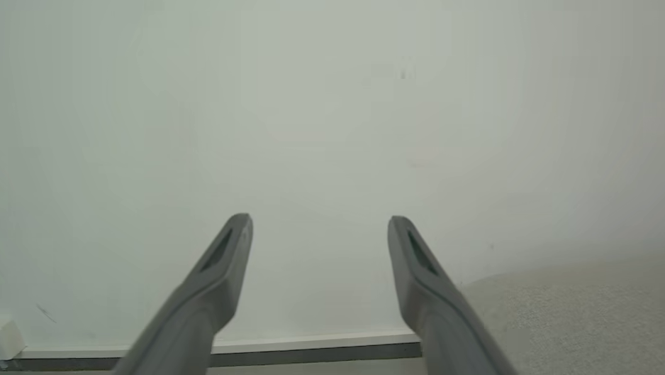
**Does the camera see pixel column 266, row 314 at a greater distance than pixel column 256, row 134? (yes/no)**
Yes

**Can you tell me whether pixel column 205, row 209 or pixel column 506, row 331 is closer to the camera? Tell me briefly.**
Pixel column 506, row 331, it seems.

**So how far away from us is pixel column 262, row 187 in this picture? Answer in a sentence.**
It's roughly 0.667 meters from the lens.

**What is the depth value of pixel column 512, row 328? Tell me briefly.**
Approximately 0.354 meters.

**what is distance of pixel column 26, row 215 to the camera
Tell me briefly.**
About 0.717 meters.

